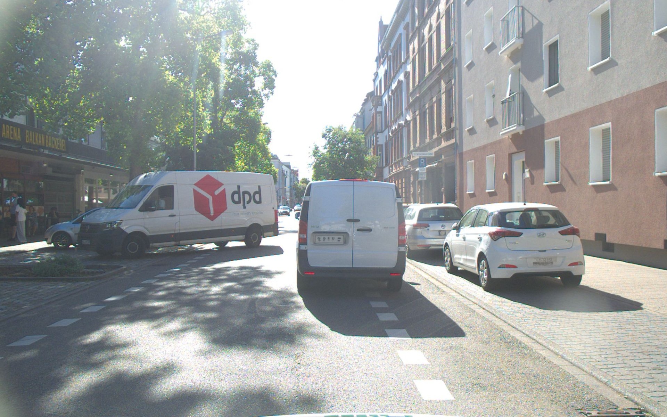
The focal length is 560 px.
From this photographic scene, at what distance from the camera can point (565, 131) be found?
53.1 ft

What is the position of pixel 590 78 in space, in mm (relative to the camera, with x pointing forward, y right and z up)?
(14722, 6589, 3166)

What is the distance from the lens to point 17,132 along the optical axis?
22.3 meters

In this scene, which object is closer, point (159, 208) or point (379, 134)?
point (159, 208)

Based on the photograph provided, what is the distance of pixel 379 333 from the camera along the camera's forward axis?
6679 millimetres

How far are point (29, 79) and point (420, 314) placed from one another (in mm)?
10527

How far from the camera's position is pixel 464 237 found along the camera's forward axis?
37.3 feet

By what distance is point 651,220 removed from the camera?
39.8 ft

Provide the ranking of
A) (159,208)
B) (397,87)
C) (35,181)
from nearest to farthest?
(159,208) → (35,181) → (397,87)

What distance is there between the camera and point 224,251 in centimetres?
1885

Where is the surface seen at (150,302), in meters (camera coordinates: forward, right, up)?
(9.08, -3.04, -1.50)

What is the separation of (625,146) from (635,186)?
98 cm

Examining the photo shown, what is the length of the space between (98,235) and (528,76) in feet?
47.3

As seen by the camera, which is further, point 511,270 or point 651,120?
point 651,120

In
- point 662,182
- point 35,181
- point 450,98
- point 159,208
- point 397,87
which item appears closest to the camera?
point 662,182

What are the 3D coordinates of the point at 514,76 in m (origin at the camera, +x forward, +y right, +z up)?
(20.49, 6.41, 4.46)

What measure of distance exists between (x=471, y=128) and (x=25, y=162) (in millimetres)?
21139

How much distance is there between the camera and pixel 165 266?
14665 mm

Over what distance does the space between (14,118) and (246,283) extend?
23.7 feet

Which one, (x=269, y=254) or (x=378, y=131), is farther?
(x=378, y=131)

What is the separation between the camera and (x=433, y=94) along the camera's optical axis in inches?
1347

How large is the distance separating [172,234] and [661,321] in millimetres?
13524

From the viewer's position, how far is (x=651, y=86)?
476 inches
